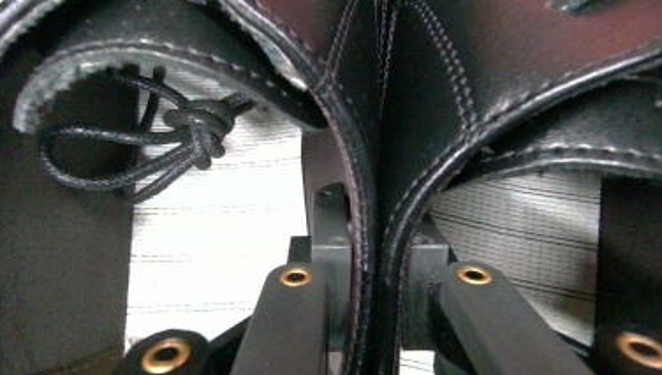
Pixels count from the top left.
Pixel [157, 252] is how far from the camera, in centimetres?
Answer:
From where the picture was taken, pixel [157, 252] is about 21cm away.
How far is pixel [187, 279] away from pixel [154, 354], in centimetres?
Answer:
Pixel [187, 279] and pixel [154, 354] are 16cm apart.
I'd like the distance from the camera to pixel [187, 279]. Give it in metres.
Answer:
The distance from the camera to pixel [187, 279] is 0.21m.
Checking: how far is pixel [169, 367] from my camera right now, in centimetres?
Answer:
Along the camera's viewing axis, pixel [169, 367] is 5cm out.
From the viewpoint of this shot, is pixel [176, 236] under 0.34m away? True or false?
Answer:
True
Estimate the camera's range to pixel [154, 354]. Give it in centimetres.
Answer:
Looking through the camera, pixel [154, 354] is about 6cm away.
